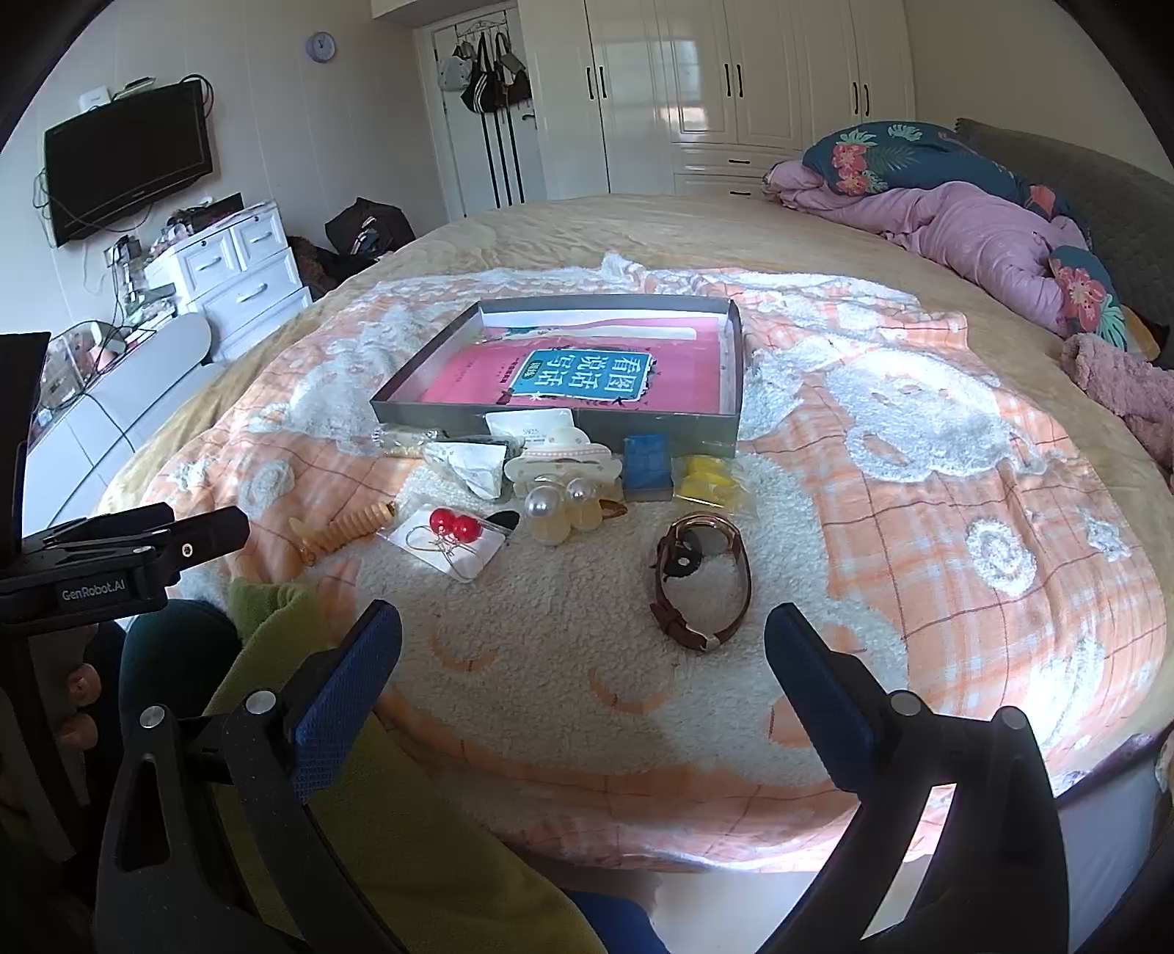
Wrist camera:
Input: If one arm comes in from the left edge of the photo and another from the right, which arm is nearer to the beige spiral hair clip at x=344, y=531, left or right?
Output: Left
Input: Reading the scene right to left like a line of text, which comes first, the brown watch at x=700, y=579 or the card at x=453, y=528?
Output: The brown watch
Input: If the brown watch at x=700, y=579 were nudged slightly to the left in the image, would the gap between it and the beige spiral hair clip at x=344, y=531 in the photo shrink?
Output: Yes
